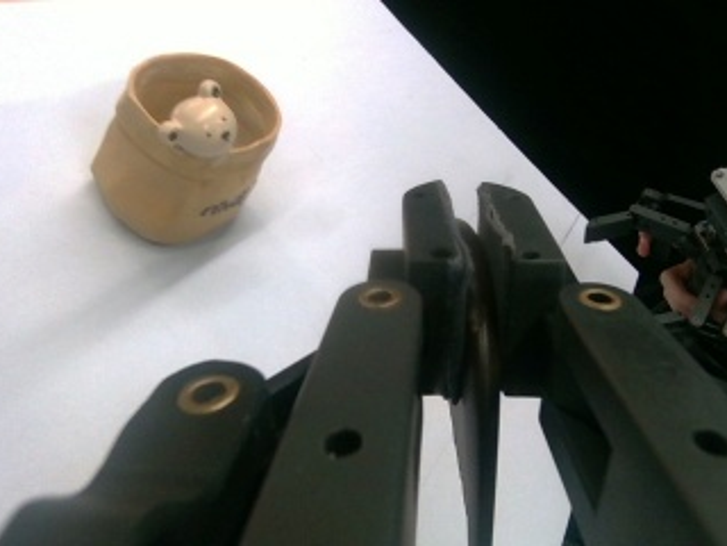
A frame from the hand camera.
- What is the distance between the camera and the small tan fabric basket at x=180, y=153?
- 0.226 metres
